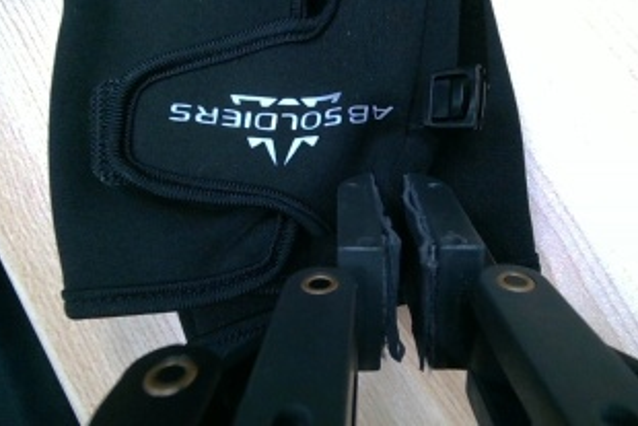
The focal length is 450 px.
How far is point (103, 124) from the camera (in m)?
0.084
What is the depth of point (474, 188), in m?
0.094
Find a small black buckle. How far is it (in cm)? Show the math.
Position in the image: (455, 110)
Opposite edges: (454, 126), (458, 68)
Size in the image = sqrt((458 - 454)^2 + (126 - 68)^2) = 58 px
True size ≈ 1.1 cm
Distance from the camera = focal length * true size / size in the image = 450 * 1.1 / 58 = 8.5 cm
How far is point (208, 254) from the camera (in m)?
0.086
